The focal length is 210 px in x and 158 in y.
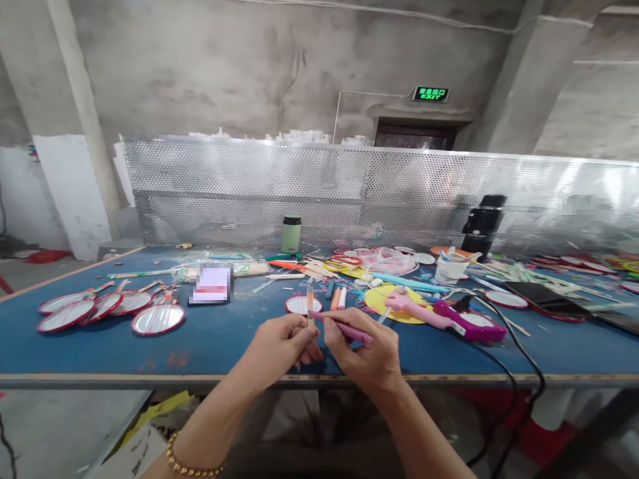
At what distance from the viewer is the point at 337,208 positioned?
92.4 cm

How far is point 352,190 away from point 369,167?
130 millimetres

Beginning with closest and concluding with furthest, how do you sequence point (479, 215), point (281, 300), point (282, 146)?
point (281, 300) < point (282, 146) < point (479, 215)

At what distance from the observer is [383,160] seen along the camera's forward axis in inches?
33.06

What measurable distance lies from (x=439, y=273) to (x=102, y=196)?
3249mm

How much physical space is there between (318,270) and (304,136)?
2205 mm

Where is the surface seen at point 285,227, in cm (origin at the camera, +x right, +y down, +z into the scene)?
(-12.6, -5.6, 75.0)

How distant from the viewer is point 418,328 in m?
0.383

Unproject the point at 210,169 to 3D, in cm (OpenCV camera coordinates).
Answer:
(-38.3, -32.4, 69.0)

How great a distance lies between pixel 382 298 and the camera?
0.470 m

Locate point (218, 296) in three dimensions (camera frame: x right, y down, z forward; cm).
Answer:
(-20.6, 15.3, 39.9)

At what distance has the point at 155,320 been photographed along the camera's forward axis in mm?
312

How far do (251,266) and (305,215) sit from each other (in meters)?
0.434

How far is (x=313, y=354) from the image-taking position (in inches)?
10.98

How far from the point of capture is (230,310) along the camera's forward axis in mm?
380

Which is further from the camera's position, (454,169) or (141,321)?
(454,169)

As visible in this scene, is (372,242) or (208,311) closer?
(208,311)

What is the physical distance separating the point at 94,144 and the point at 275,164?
7.834 feet

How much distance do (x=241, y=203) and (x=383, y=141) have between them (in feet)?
7.722

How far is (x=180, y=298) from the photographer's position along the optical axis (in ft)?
1.314

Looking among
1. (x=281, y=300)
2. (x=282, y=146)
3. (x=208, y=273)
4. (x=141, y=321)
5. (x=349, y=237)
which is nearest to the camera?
(x=141, y=321)

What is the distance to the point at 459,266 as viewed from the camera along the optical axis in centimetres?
60.3

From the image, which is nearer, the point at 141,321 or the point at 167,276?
the point at 141,321
